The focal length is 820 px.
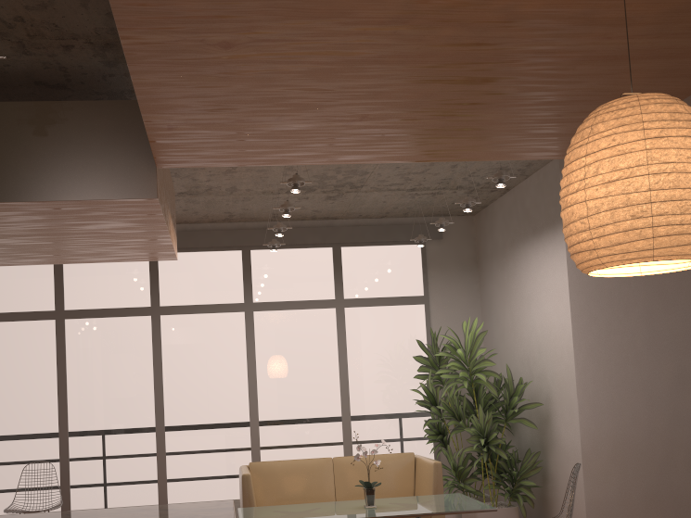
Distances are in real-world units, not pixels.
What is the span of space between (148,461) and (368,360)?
2.64 metres

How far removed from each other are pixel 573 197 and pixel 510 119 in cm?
214

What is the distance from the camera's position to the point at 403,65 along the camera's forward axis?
344 cm

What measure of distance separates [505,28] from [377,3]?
1.81 feet

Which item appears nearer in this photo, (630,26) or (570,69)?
(630,26)

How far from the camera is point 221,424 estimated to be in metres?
8.76

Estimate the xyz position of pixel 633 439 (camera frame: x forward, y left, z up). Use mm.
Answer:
(4594, -1610, -1015)

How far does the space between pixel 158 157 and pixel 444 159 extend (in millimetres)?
1653

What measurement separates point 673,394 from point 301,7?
2719mm

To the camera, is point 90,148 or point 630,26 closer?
point 630,26

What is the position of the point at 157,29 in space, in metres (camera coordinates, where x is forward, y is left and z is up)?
(2.95, 0.67, 0.81)

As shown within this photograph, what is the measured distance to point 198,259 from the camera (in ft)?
29.6

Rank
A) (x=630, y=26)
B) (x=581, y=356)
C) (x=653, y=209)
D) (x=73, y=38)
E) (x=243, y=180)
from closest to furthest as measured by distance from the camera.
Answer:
(x=653, y=209) → (x=630, y=26) → (x=73, y=38) → (x=581, y=356) → (x=243, y=180)

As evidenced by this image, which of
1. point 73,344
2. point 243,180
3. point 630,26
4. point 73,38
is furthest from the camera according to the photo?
point 73,344

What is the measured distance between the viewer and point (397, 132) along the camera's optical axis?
14.1 feet

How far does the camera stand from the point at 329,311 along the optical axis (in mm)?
9143

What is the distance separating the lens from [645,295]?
447 centimetres

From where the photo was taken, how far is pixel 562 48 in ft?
11.1

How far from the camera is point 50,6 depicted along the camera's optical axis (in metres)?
4.01

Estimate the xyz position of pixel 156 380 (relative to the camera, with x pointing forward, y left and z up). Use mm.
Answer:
(8728, 2054, -1315)

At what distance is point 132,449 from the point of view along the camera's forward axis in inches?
338

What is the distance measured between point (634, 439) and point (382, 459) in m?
3.54

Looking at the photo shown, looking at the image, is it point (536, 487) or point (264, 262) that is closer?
point (536, 487)
